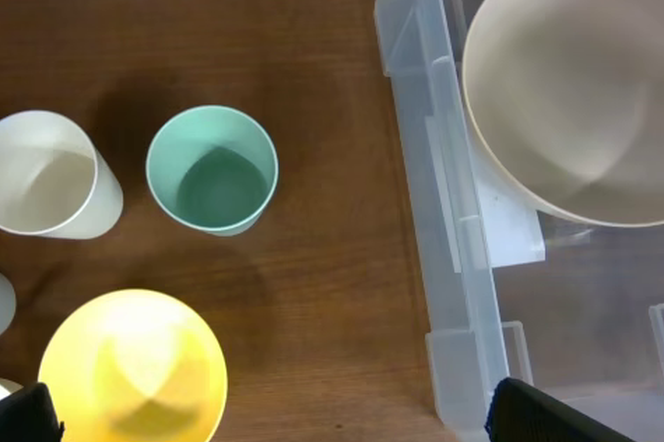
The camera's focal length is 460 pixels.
Operator: Would the left arm have the shorter reach to the white cup at pixel (45, 189), if arms stood at the photo's left and right edges?
Robot: Yes.
Operator: From the camera's viewpoint, should the mint cup at pixel (213, 169) be moved right or left to close the sideways gap to the white cup at pixel (45, 189)?
Robot: Left.
Operator: Someone directly behind the camera, looking where it looks, wants to face the mint cup at pixel (213, 169). Should they turn left or right?
Robot: Left.
